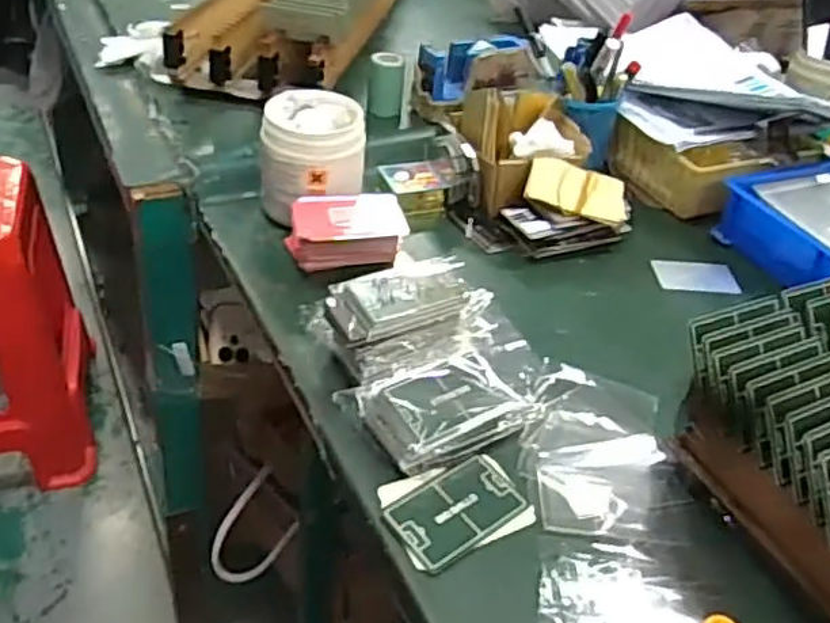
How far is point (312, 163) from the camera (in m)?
0.69
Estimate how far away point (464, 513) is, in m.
0.49
